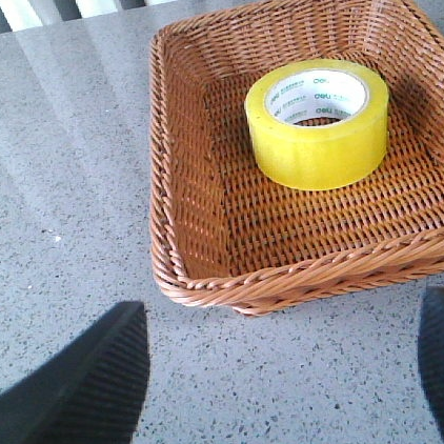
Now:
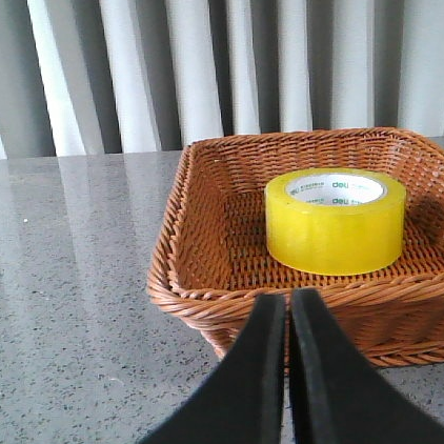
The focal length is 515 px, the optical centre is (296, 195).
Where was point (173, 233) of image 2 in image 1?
[164, 192]
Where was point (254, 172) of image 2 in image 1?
[229, 53]
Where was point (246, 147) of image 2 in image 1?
[217, 27]
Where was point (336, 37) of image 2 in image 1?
out of view
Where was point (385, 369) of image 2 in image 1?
[374, 290]
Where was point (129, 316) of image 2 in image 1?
[139, 251]
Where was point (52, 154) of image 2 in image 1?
[6, 28]
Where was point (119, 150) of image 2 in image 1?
[77, 16]
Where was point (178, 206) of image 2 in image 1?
[162, 148]
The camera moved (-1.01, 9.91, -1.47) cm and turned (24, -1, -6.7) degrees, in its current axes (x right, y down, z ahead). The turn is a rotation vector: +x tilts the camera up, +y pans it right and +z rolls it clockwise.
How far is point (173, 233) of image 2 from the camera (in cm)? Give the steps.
In image 1: (164, 192)
Lens distortion: small
Without the rotation = (164, 192) rotated by (-24, 1, 6.7) degrees = (151, 403)
Parallax in y = 403 - 233 = 170 px
Pixels from centre = 403 - 195 = 208 px
Depth = (focal length * move down - pixels from centre * move ahead) / parallax = (515 * 9.91 - 208 * (-1.47)) / 170 = (5103.65 - (-305.76)) / 170 = 5409.41 / 170 = 31.8 cm
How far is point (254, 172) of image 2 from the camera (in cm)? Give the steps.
In image 1: (229, 53)
Lens distortion: small
Without the rotation = (229, 53) rotated by (-24, 1, 6.7) degrees = (244, 266)
Parallax in y = 266 - 172 = 94 px
Pixels from centre = 266 - 195 = 71 px
Depth = (focal length * move down - pixels from centre * move ahead) / parallax = (515 * 9.91 - 71 * (-1.47)) / 94 = (5103.65 - (-104.37)) / 94 = 5208.02 / 94 = 55.4 cm
